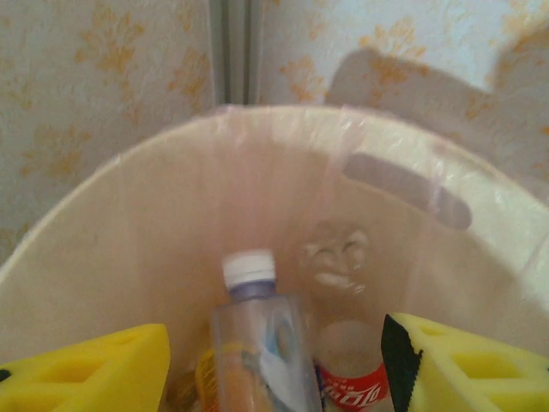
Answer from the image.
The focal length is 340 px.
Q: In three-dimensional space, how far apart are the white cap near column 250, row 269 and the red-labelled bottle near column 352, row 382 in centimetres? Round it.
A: 16 centimetres
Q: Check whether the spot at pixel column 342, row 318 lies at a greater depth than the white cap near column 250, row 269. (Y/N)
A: Y
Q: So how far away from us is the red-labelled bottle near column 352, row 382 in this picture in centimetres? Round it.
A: 27 centimetres
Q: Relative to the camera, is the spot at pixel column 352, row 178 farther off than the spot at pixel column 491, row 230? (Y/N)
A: Y
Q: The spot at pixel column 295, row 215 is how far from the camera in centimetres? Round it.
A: 25 centimetres
